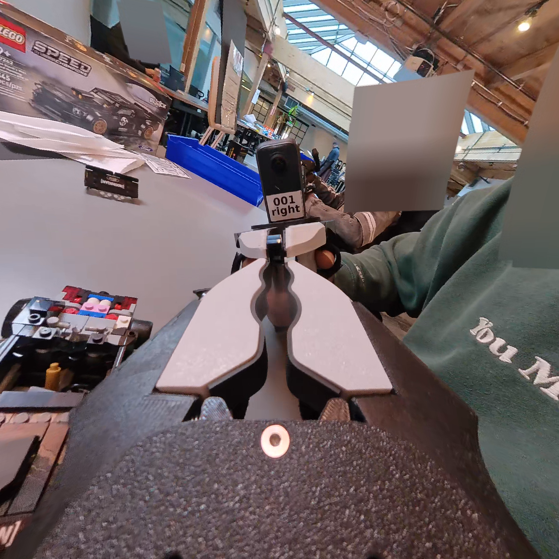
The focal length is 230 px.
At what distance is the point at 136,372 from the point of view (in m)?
0.07

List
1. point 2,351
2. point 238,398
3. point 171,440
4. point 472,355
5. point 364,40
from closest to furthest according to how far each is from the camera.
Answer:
point 171,440 → point 238,398 → point 2,351 → point 472,355 → point 364,40

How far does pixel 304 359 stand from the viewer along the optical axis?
0.07m

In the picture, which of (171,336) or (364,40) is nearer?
(171,336)

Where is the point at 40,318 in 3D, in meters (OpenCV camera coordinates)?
(-0.137, 0.023, 0.135)

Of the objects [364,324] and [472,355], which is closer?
[364,324]

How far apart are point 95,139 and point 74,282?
333 mm

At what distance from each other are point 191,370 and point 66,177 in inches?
16.81

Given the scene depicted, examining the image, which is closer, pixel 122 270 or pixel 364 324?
pixel 364 324

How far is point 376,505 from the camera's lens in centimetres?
4.1

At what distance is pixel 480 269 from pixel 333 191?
97.6 centimetres

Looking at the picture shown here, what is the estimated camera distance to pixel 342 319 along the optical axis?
86 millimetres

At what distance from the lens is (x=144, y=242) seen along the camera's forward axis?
303 millimetres

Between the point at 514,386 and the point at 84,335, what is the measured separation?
28.3 centimetres

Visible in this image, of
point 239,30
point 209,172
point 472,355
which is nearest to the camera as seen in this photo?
point 472,355

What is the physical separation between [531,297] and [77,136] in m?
0.60

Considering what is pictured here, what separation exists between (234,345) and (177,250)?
0.29 metres

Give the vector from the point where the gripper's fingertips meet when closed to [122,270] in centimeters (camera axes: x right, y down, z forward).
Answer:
(-16.4, 0.0, 10.3)

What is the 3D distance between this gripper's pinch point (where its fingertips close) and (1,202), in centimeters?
31.2

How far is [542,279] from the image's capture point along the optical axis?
0.590ft

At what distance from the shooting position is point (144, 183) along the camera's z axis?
1.475 ft

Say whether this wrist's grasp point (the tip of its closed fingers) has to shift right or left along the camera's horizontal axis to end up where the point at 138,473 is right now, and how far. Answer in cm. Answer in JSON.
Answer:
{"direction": "left", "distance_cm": 2.5}

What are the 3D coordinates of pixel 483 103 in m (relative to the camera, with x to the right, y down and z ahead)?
(3.547, -3.055, 4.078)

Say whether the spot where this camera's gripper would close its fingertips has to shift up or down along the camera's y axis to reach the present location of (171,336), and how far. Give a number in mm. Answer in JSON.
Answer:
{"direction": "down", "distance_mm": 28}

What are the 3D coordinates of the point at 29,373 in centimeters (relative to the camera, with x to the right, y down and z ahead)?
(-14.8, 5.6, 13.9)

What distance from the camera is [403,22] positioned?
12.207 feet

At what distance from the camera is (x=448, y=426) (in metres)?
0.06
